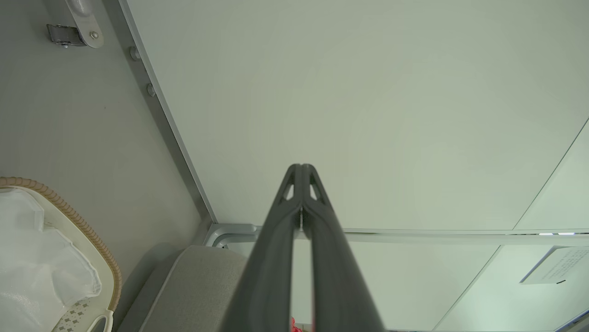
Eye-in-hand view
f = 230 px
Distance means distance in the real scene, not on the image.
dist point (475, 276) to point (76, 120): 143.8cm
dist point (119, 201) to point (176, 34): 43.7cm
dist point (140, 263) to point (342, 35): 79.3cm
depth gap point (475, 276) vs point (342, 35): 43.2cm
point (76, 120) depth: 45.0cm
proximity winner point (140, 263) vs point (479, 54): Point (479, 54)
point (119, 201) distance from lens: 55.4cm
